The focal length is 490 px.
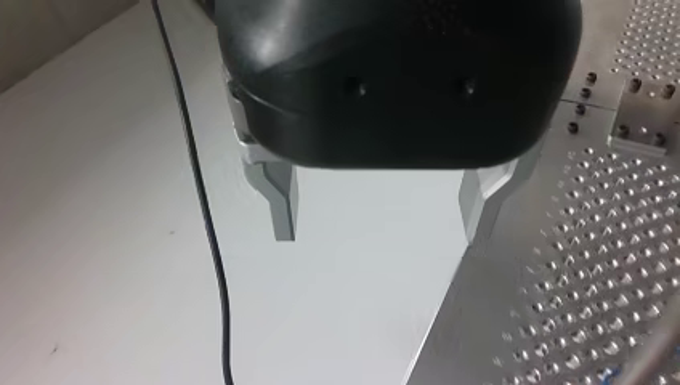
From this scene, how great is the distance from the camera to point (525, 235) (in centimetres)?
39.6

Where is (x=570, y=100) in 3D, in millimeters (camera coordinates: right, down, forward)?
(231, -111, 504)

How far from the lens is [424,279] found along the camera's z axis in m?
0.384

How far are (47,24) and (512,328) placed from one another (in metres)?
0.742

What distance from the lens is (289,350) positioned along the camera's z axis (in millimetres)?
354

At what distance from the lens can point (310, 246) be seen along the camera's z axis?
41.9 centimetres

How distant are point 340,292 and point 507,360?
13.0 centimetres

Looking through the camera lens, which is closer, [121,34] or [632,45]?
[632,45]

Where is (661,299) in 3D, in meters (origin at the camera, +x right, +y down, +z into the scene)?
(0.224, 0.065, 0.346)

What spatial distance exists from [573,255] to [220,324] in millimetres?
278

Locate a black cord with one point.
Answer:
(210,241)

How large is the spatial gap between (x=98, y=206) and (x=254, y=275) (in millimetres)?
194

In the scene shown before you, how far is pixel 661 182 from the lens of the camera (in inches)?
16.43

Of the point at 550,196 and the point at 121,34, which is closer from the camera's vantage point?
the point at 550,196

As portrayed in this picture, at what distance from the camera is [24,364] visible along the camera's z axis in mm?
373

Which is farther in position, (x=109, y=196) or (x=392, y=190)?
(x=109, y=196)

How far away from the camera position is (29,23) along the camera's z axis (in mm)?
680

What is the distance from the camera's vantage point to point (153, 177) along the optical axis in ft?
1.651
